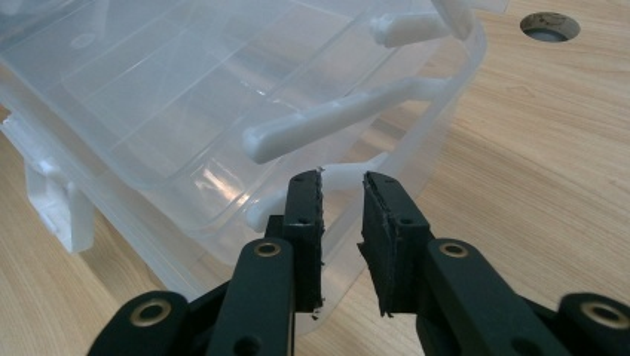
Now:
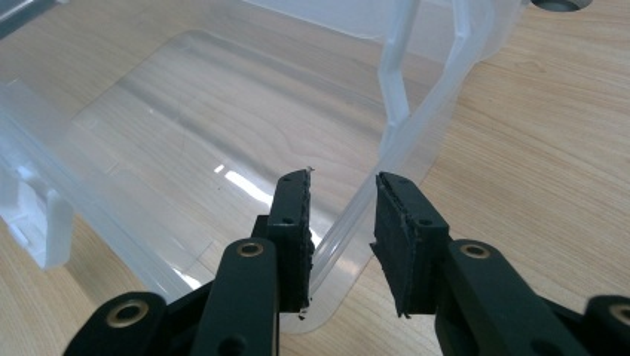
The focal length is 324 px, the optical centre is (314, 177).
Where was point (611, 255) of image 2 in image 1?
[594, 271]
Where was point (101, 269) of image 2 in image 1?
[104, 270]
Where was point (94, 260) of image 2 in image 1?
[97, 261]
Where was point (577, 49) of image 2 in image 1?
[564, 77]
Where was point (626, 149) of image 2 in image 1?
[609, 171]
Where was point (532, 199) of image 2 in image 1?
[521, 215]
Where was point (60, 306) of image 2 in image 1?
[61, 305]
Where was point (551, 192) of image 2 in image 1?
[540, 209]
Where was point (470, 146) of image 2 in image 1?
[463, 163]
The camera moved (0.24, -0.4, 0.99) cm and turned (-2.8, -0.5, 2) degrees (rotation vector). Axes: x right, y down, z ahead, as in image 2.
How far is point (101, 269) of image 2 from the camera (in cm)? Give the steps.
Same point in image 1: (104, 270)
Lens distortion: small
Corrected for the turn = (104, 270) rotated by (2.8, 0.5, -2) degrees = (114, 260)
Disparity in x = 114 − 101 = 13 px
Pixels from centre = 114 − 314 = -200 px
Depth = (focal length × move right − pixels from centre × move ahead) / disparity = (324 × 0.24 − (-200) × 0.99) / 13 = (77.76 − (-198)) / 13 = 275.76 / 13 = 21.2 cm
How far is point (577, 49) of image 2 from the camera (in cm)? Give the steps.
Same point in image 1: (564, 77)
Lens distortion: small
Corrected for the turn = (564, 77) rotated by (2.8, 0.5, -2) degrees = (569, 50)
Disparity in x = 569 − 577 = -8 px, too small to triangulate
Depth by eye ≈ 25.4 cm
